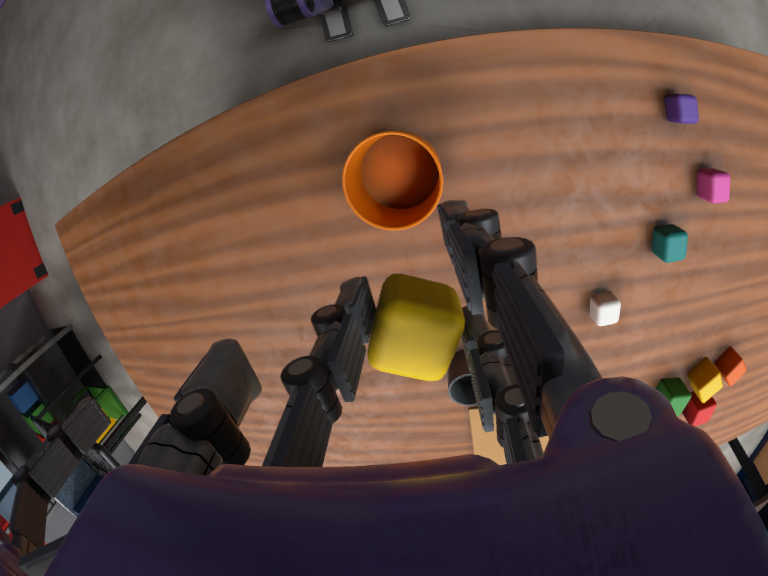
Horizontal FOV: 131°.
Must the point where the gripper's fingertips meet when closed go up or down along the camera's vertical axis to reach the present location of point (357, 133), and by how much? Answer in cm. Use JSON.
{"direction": "up", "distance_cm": 20.1}

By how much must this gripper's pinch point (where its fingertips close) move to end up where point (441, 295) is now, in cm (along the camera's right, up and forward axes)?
(1.5, 0.4, 0.8)

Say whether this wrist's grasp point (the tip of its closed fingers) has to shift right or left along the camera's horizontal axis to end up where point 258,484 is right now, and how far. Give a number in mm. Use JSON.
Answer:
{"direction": "left", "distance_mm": 27}

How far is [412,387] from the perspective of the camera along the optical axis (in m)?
0.565

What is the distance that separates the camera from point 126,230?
50.7 cm

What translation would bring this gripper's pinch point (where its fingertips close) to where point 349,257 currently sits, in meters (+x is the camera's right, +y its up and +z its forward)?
(-0.060, 0.051, 0.323)

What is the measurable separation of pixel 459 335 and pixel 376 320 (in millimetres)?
37

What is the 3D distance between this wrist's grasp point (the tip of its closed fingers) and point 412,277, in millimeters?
23

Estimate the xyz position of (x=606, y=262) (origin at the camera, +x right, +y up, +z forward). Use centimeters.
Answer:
(32.1, 3.7, 41.3)

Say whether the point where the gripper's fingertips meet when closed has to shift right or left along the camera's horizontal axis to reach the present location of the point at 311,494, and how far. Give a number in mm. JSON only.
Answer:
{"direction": "left", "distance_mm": 20}

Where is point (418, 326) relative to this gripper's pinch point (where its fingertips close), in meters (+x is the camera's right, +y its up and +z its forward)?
(0.003, -0.008, -0.006)

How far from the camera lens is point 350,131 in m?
0.390

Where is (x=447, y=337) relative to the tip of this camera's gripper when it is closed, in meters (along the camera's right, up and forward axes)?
(0.015, -0.013, -0.005)

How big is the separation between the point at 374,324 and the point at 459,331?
3.8 cm

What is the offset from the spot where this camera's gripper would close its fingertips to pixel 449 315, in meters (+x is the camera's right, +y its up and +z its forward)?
(0.016, -0.004, -0.005)

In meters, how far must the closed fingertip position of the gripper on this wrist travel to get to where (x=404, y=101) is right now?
0.319

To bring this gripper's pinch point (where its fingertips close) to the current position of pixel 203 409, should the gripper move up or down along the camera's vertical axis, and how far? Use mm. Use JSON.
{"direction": "down", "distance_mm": 22}

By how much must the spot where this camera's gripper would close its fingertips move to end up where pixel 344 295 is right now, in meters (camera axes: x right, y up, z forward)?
(-0.029, 0.004, 0.001)

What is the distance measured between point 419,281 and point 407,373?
4.5 cm

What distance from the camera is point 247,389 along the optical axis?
0.322ft
